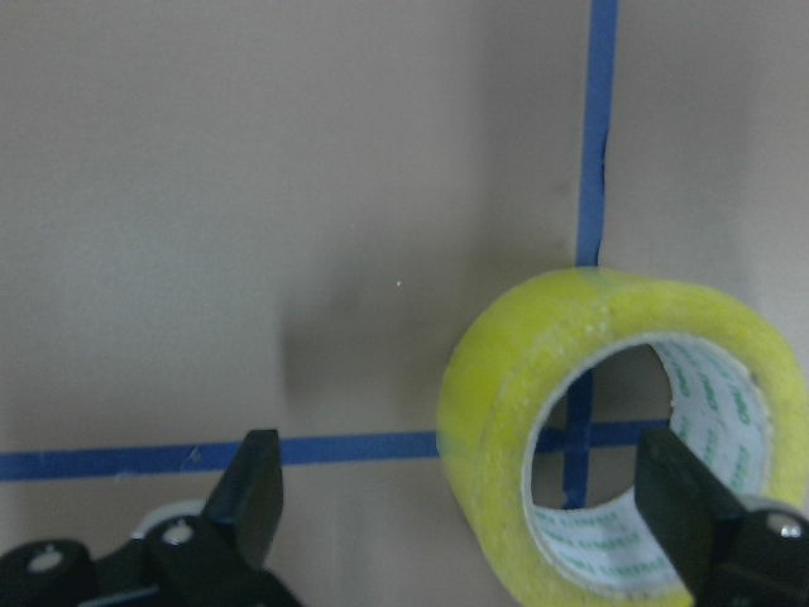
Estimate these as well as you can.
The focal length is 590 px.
tape pixel	(507,378)
